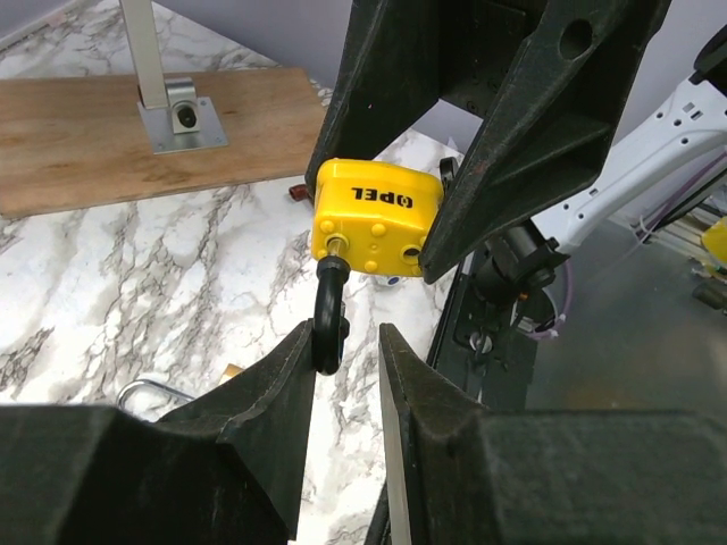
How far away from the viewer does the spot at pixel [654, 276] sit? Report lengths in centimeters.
73.8
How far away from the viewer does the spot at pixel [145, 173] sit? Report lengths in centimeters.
56.2
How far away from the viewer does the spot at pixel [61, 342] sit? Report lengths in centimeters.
44.6
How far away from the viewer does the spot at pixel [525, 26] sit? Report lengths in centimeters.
15.2
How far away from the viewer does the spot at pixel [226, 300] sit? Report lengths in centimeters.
51.7
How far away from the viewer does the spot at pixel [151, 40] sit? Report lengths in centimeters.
48.7
